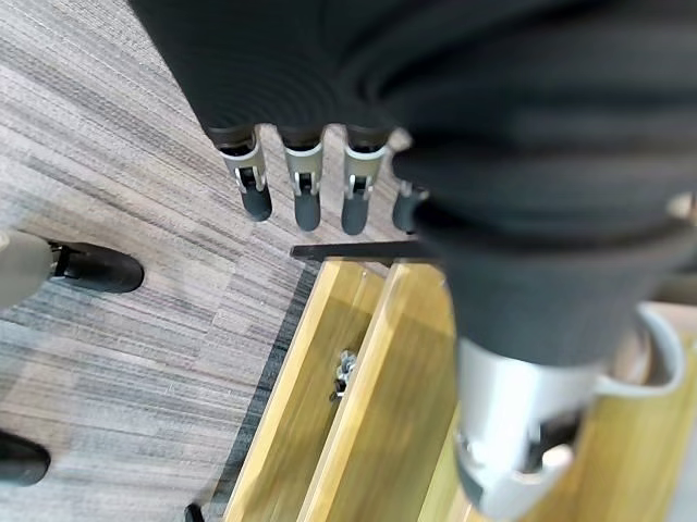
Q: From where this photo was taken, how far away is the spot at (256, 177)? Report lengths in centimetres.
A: 15.8 cm.
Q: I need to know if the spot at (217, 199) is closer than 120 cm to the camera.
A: Yep.
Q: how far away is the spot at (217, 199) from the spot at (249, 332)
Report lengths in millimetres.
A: 250 mm.
